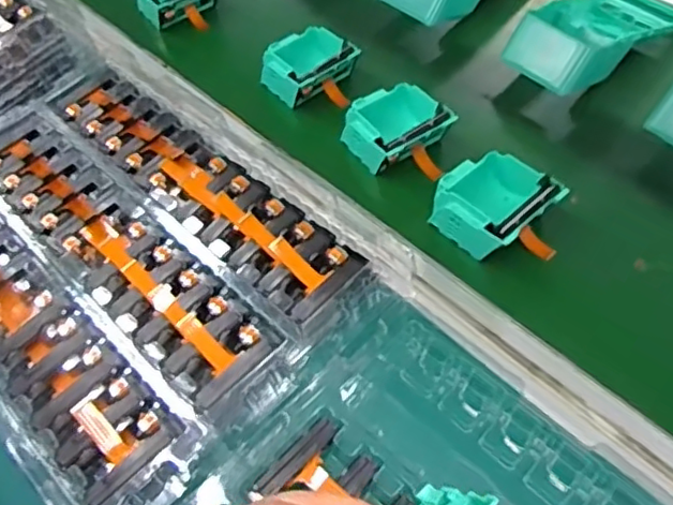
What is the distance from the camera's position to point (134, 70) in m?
0.614

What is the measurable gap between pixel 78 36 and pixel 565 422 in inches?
21.81

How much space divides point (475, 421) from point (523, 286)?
154mm

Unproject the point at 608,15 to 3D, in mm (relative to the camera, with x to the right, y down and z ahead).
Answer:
(267, -234, 661)

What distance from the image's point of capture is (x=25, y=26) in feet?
1.975

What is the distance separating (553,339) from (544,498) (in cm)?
16.9

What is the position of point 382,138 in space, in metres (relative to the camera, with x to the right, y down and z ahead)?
(0.037, -0.094, 0.543)

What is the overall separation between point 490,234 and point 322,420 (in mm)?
180

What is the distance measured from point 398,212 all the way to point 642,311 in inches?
8.14

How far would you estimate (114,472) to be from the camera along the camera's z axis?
0.386 m

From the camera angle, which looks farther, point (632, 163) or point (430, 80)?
point (430, 80)

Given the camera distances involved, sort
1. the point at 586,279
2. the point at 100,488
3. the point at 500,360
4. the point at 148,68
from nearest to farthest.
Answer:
the point at 100,488
the point at 500,360
the point at 586,279
the point at 148,68

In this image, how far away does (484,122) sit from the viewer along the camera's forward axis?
0.611 m

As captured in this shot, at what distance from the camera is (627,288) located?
525 millimetres

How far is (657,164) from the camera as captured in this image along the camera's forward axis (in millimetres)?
557

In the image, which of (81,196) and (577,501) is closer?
(577,501)

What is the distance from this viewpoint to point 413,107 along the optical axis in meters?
0.566

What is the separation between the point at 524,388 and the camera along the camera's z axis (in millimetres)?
416

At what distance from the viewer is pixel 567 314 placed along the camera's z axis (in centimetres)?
53.6

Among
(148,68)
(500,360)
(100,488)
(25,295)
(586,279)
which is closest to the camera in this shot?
(100,488)

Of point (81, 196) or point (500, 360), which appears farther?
point (81, 196)

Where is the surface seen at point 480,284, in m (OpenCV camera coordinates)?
(0.116, 0.026, 0.542)

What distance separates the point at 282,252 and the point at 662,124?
0.332 metres
